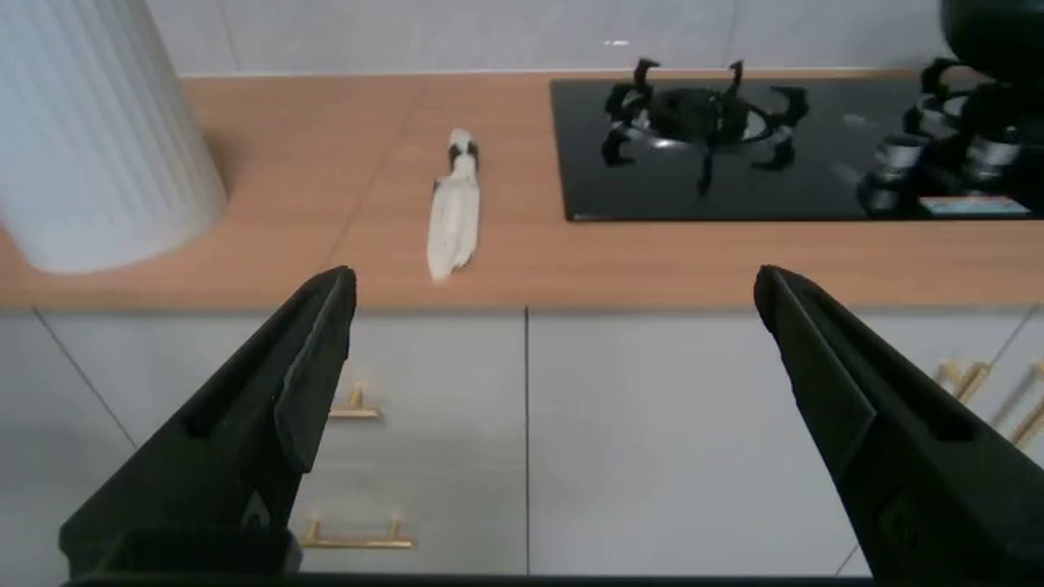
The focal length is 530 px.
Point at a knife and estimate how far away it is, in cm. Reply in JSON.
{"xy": [452, 216], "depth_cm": 45.7}
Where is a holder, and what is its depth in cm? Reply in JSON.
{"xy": [98, 139], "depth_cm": 37.2}
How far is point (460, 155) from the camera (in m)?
0.534
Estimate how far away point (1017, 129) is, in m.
0.595
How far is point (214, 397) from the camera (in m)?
0.084
